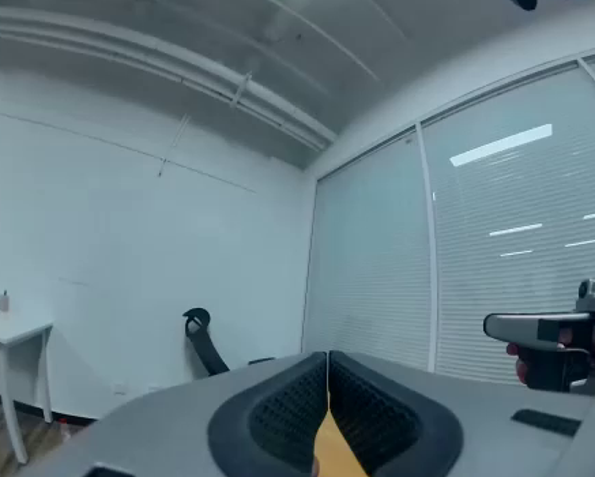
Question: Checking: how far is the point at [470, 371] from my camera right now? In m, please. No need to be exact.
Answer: About 0.66 meters

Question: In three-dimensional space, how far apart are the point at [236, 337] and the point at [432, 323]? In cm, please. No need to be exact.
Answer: About 163 centimeters

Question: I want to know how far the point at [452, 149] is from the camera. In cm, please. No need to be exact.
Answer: About 104 centimeters

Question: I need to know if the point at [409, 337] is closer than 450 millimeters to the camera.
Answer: No

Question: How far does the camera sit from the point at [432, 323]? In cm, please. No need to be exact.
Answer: About 90 centimeters

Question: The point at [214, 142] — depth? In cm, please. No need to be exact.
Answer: About 203 centimeters

